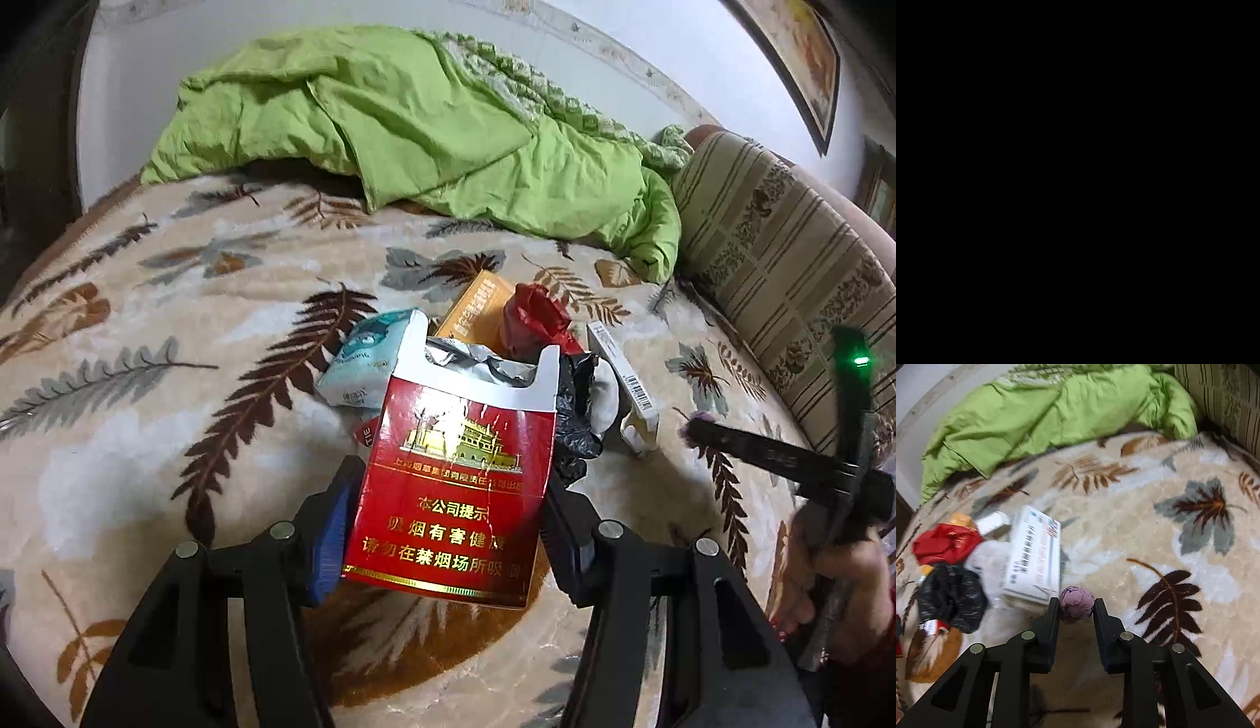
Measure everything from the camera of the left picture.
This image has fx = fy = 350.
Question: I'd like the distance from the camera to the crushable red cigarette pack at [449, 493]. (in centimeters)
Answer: It's about 9.1 cm away.

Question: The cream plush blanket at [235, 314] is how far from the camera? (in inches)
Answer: About 9.0 in from the camera.

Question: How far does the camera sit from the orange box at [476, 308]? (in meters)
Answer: Estimated at 0.224 m.

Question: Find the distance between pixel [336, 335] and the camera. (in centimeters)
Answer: Looks like 24.7 cm.

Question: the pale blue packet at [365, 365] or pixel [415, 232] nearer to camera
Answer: The pale blue packet at [365, 365] is closest.

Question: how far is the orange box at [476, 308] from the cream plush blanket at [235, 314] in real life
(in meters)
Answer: They're about 0.183 m apart.

